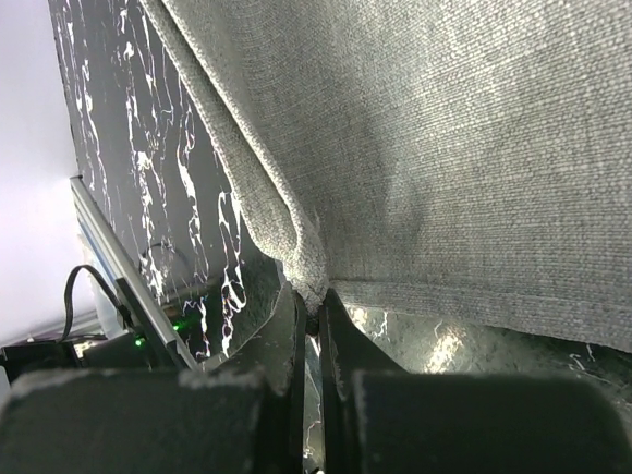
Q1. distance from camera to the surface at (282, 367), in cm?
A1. 7.8 cm.

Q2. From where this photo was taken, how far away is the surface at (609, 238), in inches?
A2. 3.6 in.

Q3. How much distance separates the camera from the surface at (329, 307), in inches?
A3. 4.6 in.

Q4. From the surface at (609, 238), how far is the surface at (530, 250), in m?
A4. 0.018 m.

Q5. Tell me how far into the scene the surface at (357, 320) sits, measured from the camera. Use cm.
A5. 16.9 cm.

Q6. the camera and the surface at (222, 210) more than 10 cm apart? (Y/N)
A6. Y.

